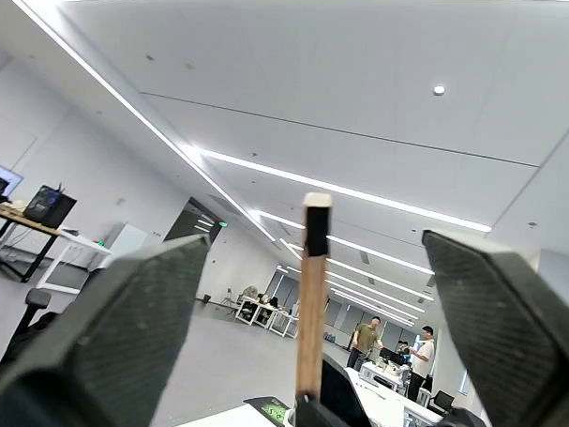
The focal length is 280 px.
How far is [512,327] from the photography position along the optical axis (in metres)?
0.056

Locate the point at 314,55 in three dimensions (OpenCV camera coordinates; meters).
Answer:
(0.212, -1.100, 2.056)

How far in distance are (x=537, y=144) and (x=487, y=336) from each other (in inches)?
98.70

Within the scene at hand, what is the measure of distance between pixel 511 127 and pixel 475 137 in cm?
21.9

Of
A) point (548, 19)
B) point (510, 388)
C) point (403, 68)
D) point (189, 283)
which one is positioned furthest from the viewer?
point (403, 68)

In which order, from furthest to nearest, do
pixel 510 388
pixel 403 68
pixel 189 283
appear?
1. pixel 403 68
2. pixel 189 283
3. pixel 510 388

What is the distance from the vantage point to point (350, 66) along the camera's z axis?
2001mm

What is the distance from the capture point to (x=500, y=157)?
2.086 metres

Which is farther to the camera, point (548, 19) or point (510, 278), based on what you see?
point (548, 19)

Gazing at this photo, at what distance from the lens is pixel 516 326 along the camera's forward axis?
0.055 m

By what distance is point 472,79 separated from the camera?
5.652ft

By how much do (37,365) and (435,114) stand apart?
7.831ft

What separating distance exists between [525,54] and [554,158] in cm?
85.0

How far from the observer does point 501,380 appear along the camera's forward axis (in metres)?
0.059

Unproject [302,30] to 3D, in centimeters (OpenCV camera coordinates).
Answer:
(11.9, -119.5, 193.8)

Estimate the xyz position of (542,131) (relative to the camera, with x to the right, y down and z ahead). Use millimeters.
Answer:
(1669, -529, 1790)

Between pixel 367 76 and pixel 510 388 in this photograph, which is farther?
pixel 367 76

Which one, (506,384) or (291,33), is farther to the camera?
(291,33)

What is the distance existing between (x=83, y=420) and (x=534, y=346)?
8.9cm

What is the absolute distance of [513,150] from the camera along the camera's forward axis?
199.5cm

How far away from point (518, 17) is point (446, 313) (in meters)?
1.963

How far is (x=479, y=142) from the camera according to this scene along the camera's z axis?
2056 mm

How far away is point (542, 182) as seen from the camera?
6.879ft
